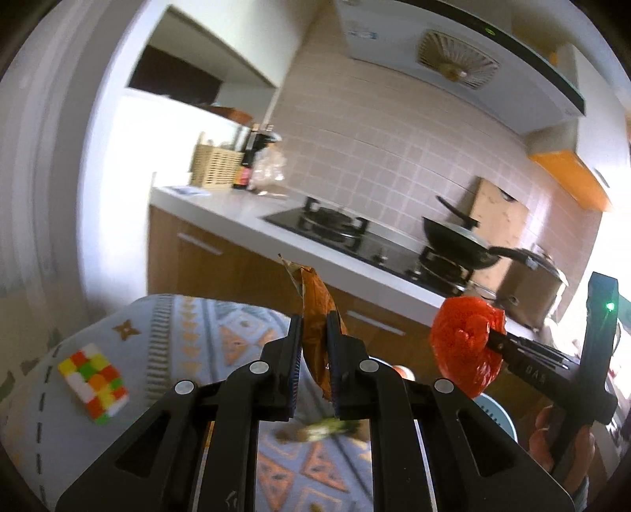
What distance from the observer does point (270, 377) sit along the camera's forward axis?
0.236 feet

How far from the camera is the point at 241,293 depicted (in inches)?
23.40

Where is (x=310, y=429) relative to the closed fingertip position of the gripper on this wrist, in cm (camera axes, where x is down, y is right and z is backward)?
(16.0, -0.6, -10.0)

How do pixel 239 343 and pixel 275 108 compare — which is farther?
pixel 275 108

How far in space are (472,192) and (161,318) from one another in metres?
1.171

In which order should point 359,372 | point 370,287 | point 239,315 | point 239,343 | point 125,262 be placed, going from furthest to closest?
point 125,262, point 370,287, point 239,315, point 239,343, point 359,372

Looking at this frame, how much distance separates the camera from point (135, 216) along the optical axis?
1.764 ft

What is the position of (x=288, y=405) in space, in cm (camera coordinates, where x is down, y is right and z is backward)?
(4.3, -0.8, -6.2)

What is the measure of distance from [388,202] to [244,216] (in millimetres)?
662

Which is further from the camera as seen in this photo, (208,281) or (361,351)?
(208,281)

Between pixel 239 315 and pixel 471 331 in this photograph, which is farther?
pixel 239 315

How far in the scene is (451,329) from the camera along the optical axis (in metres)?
0.174

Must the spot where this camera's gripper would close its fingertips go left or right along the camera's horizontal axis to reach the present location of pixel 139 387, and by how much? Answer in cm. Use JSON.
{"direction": "left", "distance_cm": 20.5}

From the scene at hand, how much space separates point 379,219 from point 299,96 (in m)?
0.690

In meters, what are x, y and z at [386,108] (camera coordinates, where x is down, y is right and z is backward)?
(-0.665, 0.310, -0.876)

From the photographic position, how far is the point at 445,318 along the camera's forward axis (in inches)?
7.24

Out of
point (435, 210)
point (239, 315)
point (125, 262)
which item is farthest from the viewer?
point (435, 210)

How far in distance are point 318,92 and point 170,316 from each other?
107.3cm

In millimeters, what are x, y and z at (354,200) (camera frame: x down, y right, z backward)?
(-266, 170, -1032)

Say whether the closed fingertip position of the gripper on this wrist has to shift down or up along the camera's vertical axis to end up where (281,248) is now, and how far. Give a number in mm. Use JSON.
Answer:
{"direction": "up", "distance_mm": 61}

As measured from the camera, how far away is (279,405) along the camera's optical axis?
61mm

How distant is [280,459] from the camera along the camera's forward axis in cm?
20.0

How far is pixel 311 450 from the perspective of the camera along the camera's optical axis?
0.223 meters

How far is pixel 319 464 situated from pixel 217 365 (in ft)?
0.601

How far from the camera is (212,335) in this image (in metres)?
0.327

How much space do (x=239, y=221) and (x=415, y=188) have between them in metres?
0.768

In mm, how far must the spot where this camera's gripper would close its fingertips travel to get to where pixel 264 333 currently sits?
278
